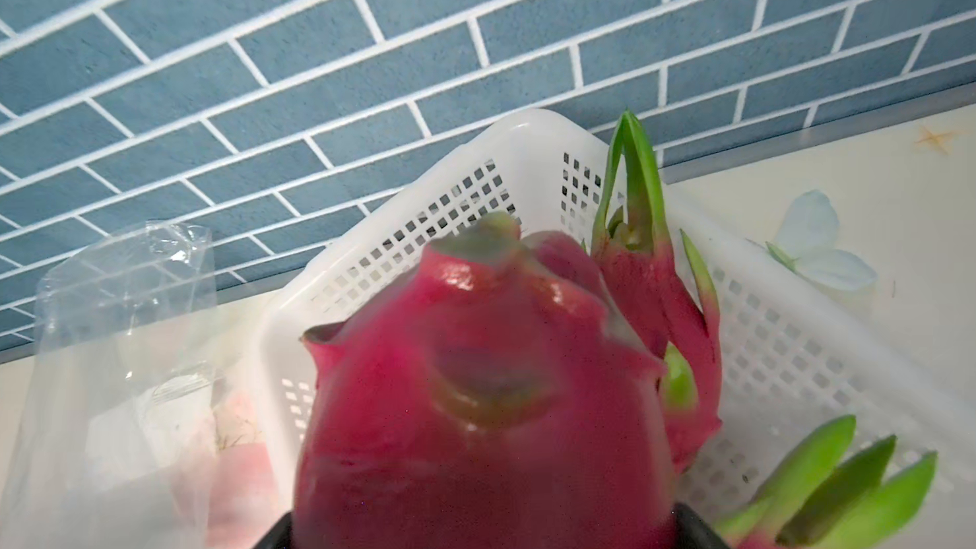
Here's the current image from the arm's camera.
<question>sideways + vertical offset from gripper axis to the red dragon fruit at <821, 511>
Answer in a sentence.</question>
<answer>You'd move 5.9 inches right and 3.3 inches down.</answer>
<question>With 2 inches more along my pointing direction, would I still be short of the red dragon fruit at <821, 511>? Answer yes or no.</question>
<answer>yes</answer>
